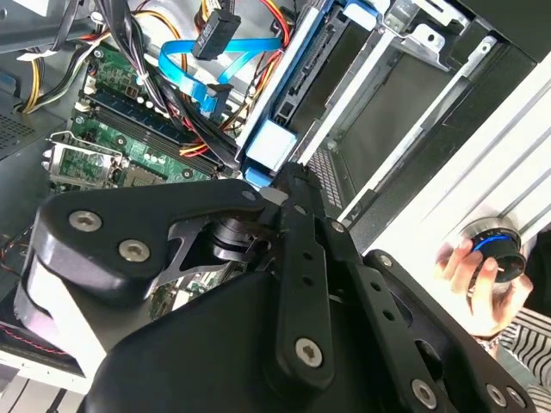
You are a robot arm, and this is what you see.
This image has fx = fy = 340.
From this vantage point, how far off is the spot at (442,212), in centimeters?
about 40.9 cm
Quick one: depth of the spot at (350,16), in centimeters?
about 16.4 cm
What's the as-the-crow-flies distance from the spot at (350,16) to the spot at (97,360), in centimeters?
about 17.2 cm
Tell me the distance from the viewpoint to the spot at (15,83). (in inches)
about 13.1 in
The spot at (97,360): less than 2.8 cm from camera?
no
